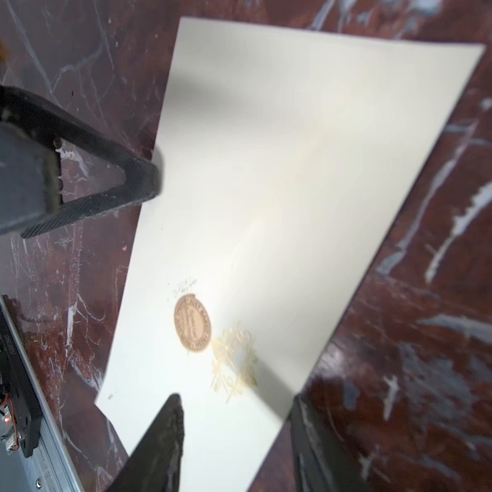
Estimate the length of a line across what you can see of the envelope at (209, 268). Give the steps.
True span ≈ 22.4 cm
Edge pixels: (121, 438), (332, 34)
Span in the image = √((332 - 121)² + (438 - 34)²) = 456 px
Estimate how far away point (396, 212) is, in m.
0.07
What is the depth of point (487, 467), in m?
0.07
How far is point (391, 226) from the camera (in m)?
0.07
